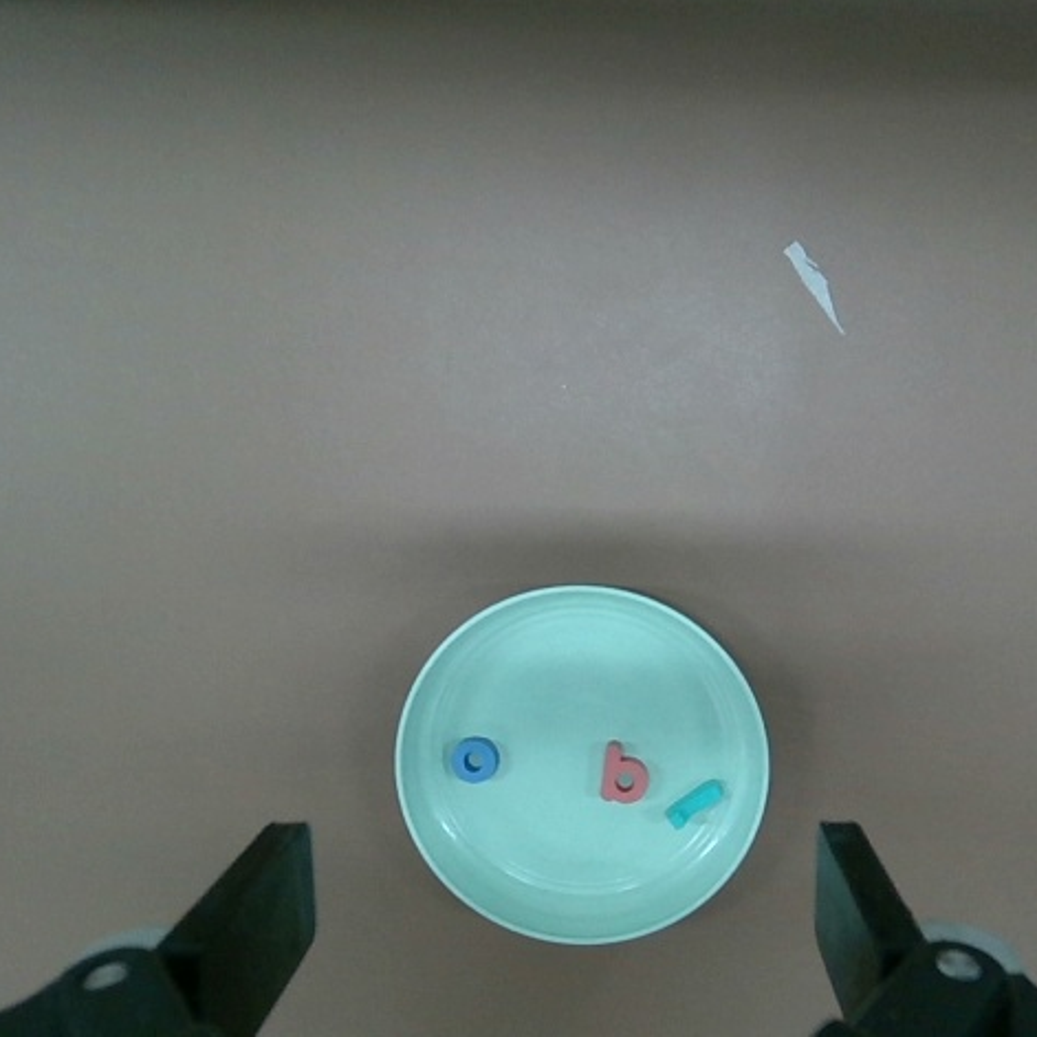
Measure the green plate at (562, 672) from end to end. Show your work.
Real size ~ 19.7 cm
Edges: (397, 765), (767, 765)
Apparent size = 767 - 397 = 370 px
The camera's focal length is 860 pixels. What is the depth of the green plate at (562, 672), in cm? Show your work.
Depth = focal length * real size / apparent size = 860 * 19.7 / 370 = 45.8 cm
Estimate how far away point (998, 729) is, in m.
0.471
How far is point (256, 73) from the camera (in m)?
0.447
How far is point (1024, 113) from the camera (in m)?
0.441
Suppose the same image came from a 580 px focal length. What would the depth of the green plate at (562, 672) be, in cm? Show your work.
Depth = focal length * real size / apparent size = 580 * 19.7 / 370 = 30.9 cm
